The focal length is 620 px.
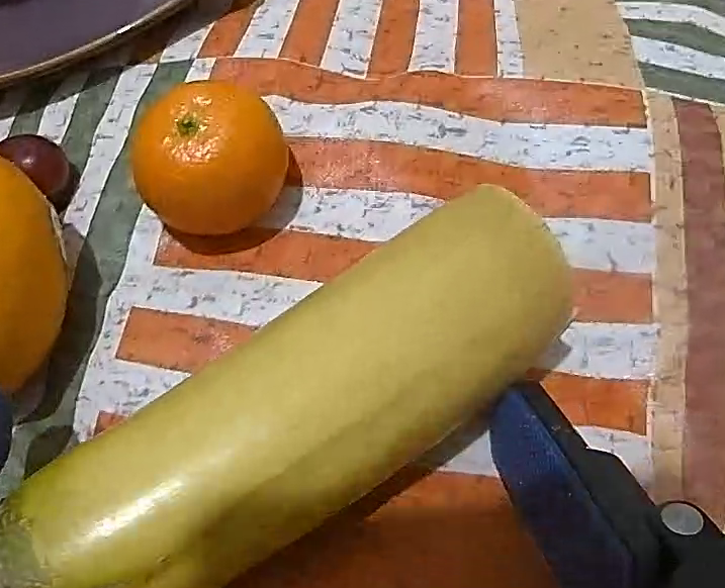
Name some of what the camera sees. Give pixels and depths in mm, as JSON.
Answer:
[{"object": "striped patchwork cloth", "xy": [723, 160], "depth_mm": 138}]

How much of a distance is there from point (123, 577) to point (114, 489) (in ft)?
0.047

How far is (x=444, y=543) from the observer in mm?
108

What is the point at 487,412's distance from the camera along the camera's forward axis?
11.9 centimetres

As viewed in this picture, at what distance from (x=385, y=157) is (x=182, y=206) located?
0.163 feet

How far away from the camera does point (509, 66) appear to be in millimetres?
157

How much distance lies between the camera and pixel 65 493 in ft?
0.290

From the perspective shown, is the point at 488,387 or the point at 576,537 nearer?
the point at 576,537

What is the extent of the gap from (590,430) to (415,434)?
4.3 cm

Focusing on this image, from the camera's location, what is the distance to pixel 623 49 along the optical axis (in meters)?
0.159

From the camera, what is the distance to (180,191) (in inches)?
4.84

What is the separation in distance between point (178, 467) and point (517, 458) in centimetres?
5.6

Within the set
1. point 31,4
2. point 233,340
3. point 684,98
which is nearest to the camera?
point 233,340

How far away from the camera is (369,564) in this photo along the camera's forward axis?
0.348ft

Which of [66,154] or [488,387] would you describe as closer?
[488,387]

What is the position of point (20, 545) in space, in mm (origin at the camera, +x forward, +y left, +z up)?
(83, 52, -42)

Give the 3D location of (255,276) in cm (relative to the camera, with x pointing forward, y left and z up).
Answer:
(13.4, 2.3, 0.4)

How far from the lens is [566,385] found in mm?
124
